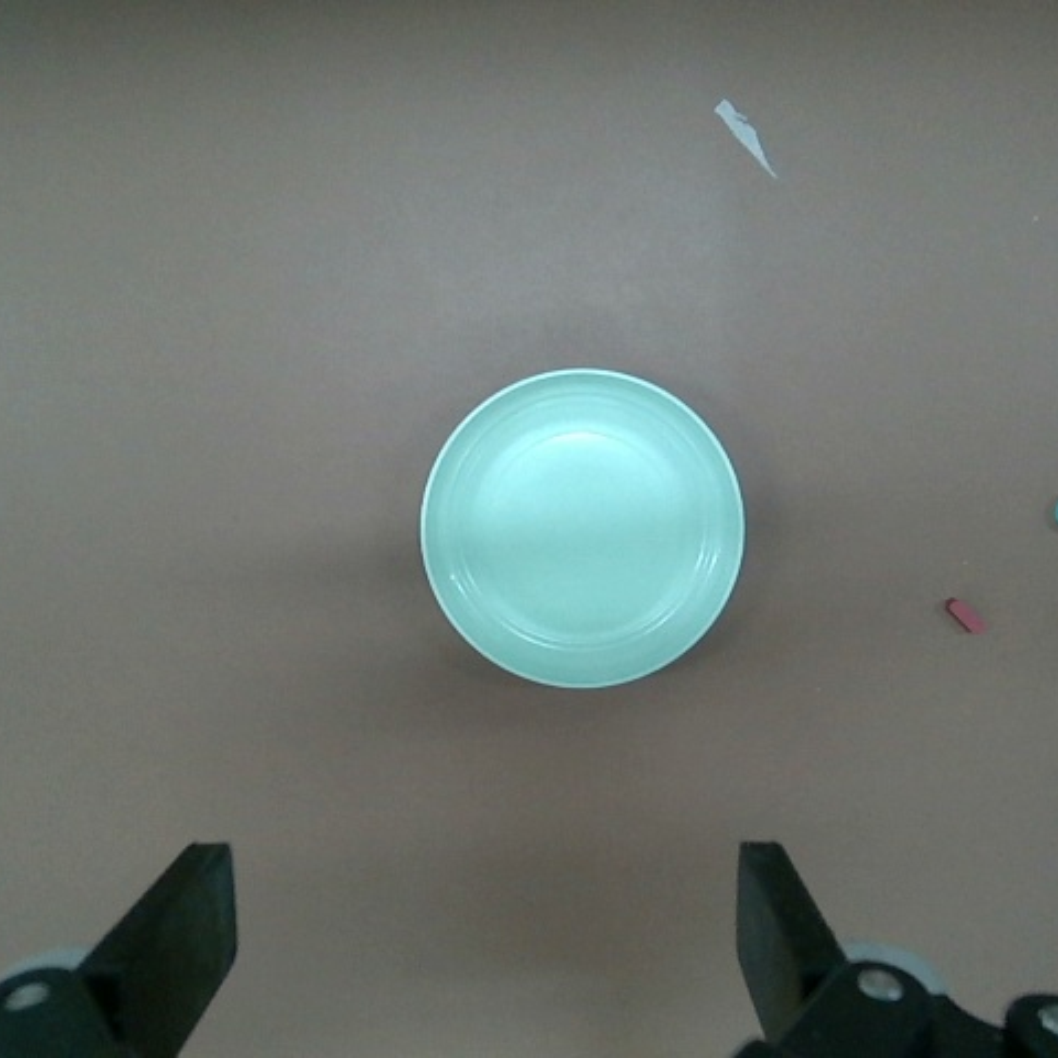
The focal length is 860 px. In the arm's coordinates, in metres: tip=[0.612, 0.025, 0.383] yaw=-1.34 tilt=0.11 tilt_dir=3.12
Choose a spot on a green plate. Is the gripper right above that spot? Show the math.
Green plate: pixel (583, 530)
Where the gripper would land: (543, 516)
Error right in the picture ≈ 0.025 m
Error up in the picture ≈ -0.009 m
Picture right, in the arm's axes = (cos(yaw), sin(yaw)) = (cos(-1.34), sin(-1.34)) = (0.229, -0.973)
Picture up, in the arm's axes = (-sin(yaw), cos(yaw)) = (0.973, 0.229)
Move = error right · picture right + error up · picture up = 0.025 · (0.229, -0.973) + (-0.009) · (0.973, 0.229) = (-0.003, -0.026) m
Goal = tip + move = (0.612, 0.025) + (-0.003, -0.026) = (0.609, -0.001) m
Length of the move = √((-0.003)² + (-0.026)²) = 0.026 m
Lined up (within 0.02 m)? 0.026 ≥ 0.02, so no
